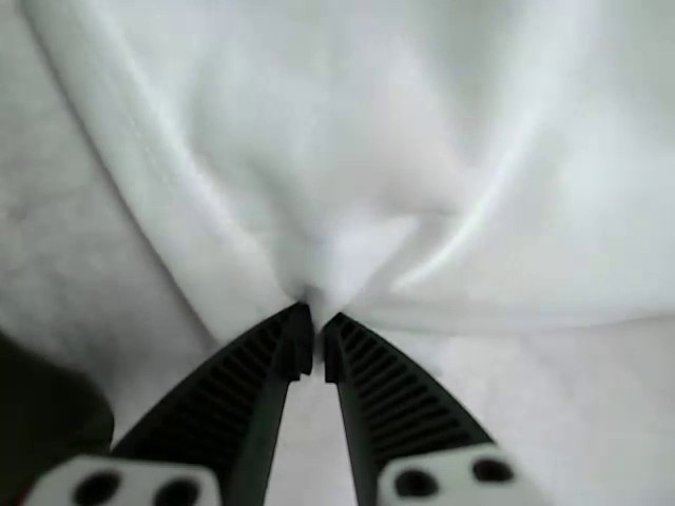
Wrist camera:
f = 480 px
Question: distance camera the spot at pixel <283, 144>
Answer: 0.103 meters

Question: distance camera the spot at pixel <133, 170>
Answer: 0.102 meters

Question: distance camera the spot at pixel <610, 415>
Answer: 0.125 meters

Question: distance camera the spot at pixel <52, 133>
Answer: 0.102 meters

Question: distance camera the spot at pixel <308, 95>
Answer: 0.100 meters

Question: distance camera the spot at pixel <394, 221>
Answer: 0.116 meters

